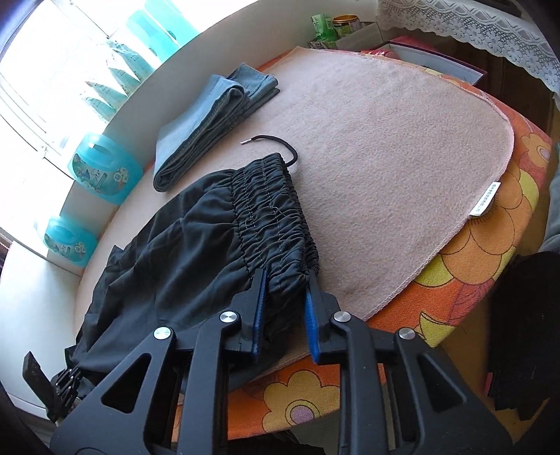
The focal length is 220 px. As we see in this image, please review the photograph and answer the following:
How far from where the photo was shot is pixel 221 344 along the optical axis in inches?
2.46

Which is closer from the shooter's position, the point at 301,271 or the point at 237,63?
the point at 301,271

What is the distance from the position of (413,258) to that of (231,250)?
0.430 ft

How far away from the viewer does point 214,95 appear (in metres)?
0.33

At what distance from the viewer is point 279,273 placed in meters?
0.12

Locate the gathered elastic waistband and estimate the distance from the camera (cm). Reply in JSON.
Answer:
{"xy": [273, 214], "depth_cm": 15.9}

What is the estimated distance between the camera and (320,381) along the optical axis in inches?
4.40

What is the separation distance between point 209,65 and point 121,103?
1.115ft

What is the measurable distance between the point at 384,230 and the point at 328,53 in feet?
1.30

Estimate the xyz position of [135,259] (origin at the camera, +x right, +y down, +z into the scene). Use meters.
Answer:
(-0.202, 0.051, 0.251)

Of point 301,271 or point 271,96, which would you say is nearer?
point 301,271

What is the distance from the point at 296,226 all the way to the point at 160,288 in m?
0.16

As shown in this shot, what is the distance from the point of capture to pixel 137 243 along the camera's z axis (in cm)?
25.6

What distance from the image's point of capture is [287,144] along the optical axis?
233mm

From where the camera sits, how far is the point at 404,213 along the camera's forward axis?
140 millimetres

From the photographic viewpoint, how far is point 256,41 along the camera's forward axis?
0.41 meters

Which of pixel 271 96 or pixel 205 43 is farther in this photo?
pixel 205 43

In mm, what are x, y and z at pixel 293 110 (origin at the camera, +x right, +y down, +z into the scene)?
(18, -154, 269)
